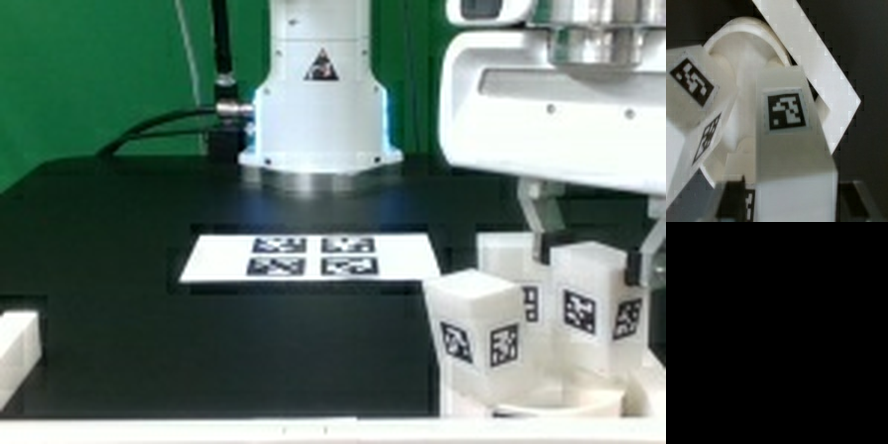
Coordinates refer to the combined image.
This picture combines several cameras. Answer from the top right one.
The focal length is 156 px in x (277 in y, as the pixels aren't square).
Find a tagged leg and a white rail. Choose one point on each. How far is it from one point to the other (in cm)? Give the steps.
Tagged leg: at (787, 129), depth ≈ 8.0 cm
White rail: at (815, 60), depth ≈ 13.1 cm
Gap across the image ≈ 3.9 cm
Depth gap = 13.1 - 8.0 = 5.1 cm
Total distance = sqrt(gap across the image^2 + depth gap^2) = sqrt(3.9^2 + 5.1^2) = 6.4 cm
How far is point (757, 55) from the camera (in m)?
0.147
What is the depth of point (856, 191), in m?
0.075
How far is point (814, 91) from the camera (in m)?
0.162
